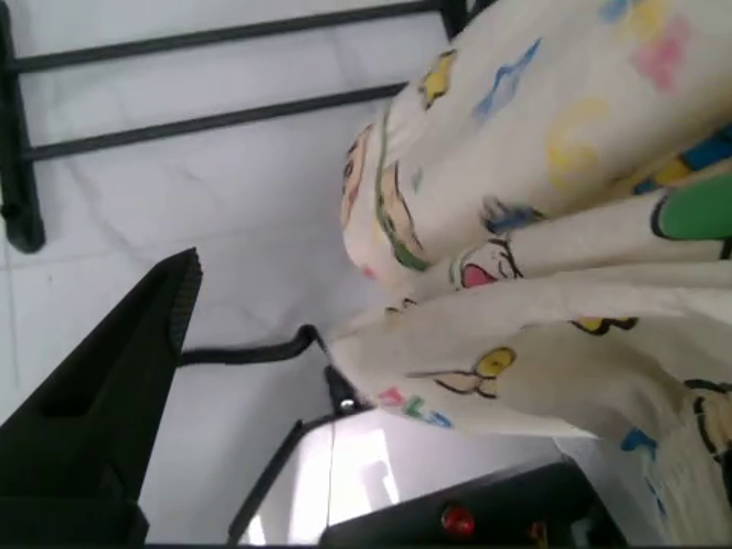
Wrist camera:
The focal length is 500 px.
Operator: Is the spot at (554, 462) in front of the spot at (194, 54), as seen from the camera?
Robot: yes
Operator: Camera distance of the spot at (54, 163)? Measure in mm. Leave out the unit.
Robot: 704
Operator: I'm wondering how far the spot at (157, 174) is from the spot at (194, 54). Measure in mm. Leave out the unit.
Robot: 210
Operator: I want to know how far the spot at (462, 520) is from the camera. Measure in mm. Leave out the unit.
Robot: 448
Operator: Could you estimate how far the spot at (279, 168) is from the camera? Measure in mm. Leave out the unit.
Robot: 759
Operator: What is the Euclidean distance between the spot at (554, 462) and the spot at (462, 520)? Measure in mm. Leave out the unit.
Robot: 107
